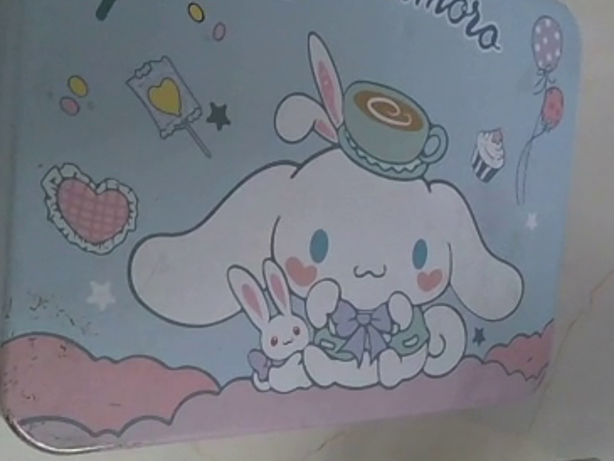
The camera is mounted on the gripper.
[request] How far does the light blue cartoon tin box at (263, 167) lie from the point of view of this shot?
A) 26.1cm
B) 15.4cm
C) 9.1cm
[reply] B) 15.4cm
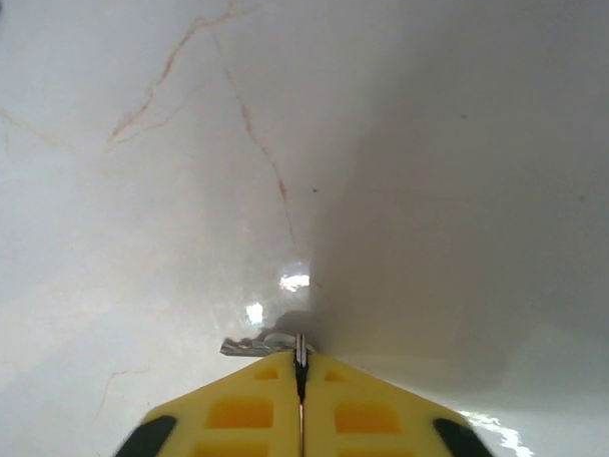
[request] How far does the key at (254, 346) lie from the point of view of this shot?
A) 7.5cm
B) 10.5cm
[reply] B) 10.5cm
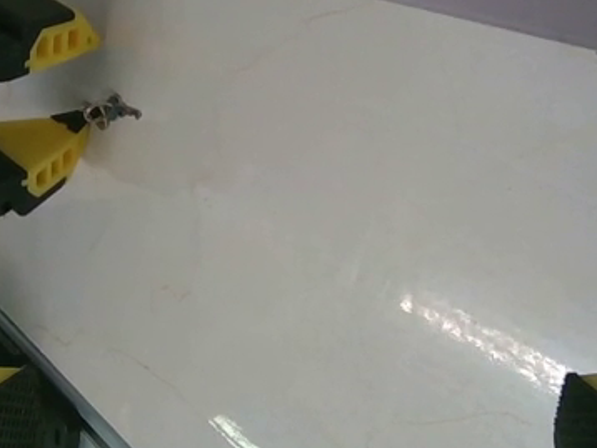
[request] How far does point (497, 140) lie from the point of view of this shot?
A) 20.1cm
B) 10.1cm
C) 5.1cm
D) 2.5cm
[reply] A) 20.1cm
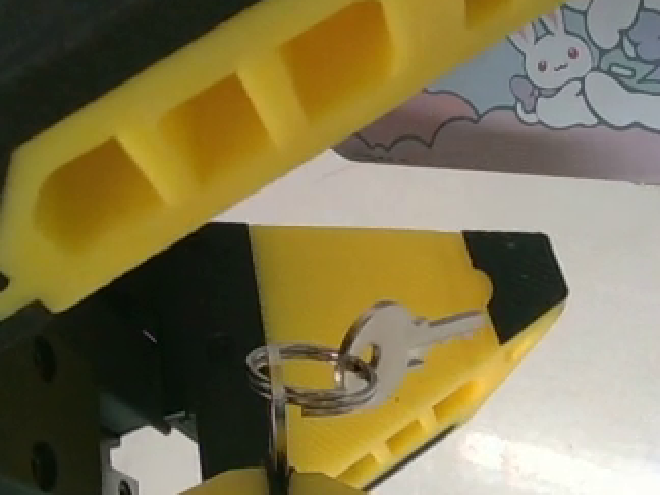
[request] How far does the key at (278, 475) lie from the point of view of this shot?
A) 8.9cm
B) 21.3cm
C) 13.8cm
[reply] A) 8.9cm
